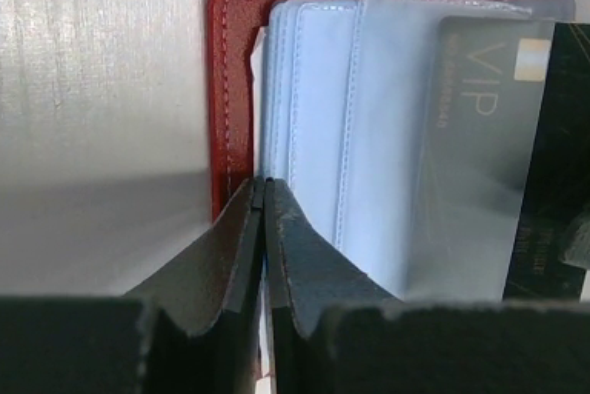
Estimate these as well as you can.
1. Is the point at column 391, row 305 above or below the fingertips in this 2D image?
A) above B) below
B
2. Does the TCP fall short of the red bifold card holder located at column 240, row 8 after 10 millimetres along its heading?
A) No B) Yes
B
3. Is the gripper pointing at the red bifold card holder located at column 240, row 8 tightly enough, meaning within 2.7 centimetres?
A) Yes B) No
B
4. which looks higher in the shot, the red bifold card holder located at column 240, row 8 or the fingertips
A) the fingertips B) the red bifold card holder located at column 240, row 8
B
